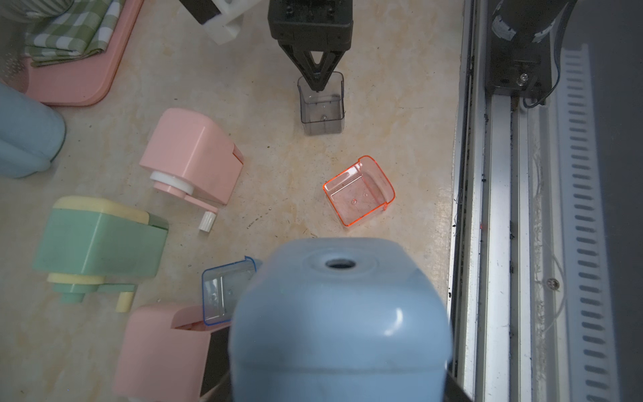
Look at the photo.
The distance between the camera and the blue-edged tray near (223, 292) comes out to 23.0 cm.
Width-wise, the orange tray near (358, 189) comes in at 6.8 cm.
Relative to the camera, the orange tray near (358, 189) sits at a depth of 25.2 cm.
